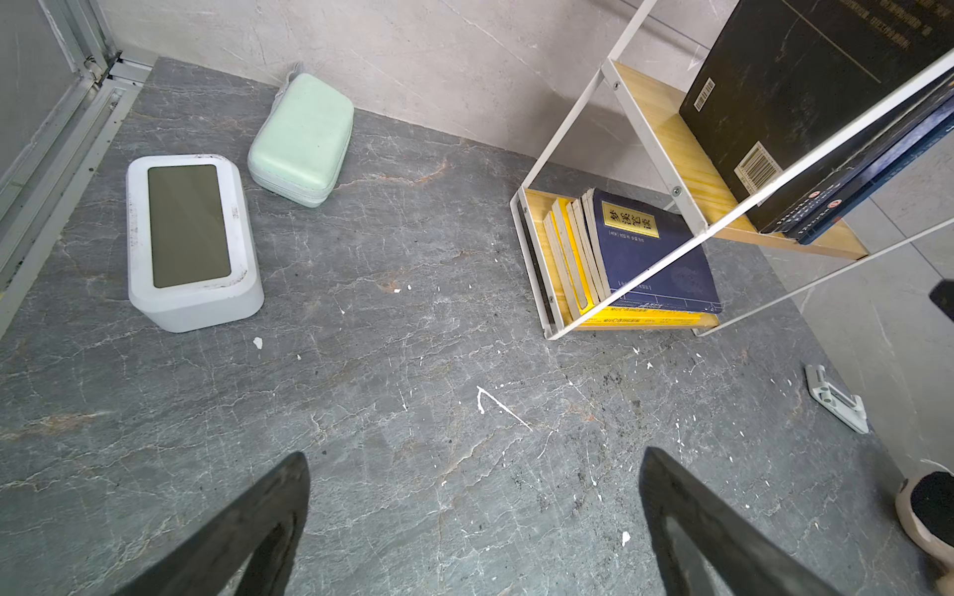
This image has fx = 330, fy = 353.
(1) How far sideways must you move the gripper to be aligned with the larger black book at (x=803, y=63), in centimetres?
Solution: 22.4 cm to the right
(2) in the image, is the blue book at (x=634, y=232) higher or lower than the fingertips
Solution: higher
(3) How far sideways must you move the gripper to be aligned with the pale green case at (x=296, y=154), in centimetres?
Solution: 17.6 cm to the left
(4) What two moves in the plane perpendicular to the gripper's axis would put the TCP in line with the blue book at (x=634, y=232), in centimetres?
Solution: 19.7 cm to the right and 4.3 cm down
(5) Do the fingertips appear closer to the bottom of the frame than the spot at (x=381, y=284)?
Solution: yes
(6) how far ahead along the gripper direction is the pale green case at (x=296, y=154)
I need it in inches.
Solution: around 11.5 in
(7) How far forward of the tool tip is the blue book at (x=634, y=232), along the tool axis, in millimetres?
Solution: around 325 mm
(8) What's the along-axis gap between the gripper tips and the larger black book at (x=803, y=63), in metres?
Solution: around 0.199 m
